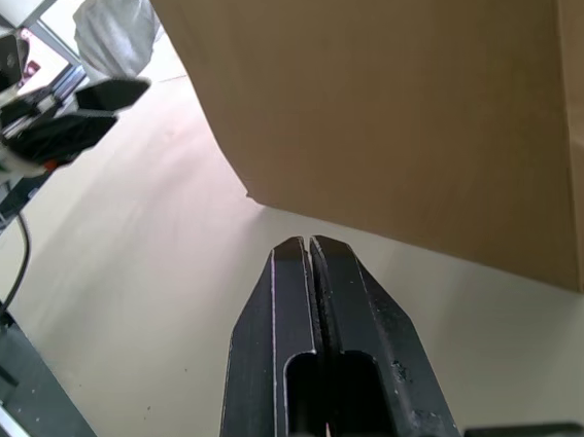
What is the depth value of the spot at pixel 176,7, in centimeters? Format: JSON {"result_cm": 18.2}
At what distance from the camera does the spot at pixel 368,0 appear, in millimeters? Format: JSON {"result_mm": 116}
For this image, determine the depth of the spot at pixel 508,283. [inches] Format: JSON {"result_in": 6.4}
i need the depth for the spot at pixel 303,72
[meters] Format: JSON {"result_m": 0.156}
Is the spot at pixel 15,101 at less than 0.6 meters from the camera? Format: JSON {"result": true}
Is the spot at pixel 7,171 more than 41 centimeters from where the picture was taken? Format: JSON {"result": false}
